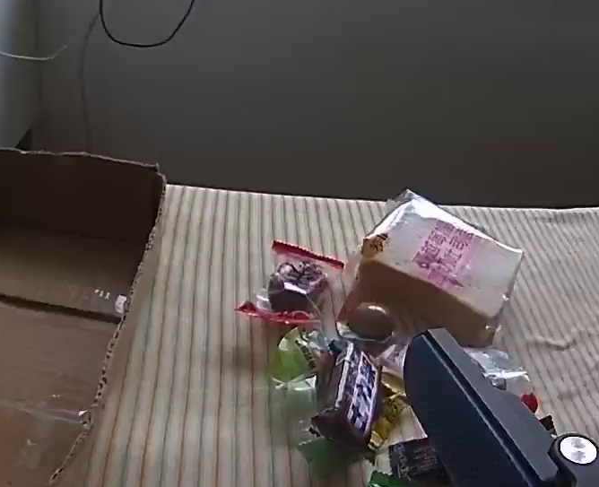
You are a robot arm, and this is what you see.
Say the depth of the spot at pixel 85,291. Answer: 34.2 cm
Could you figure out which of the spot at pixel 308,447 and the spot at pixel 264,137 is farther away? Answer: the spot at pixel 264,137
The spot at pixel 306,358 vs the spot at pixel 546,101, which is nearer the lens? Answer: the spot at pixel 306,358
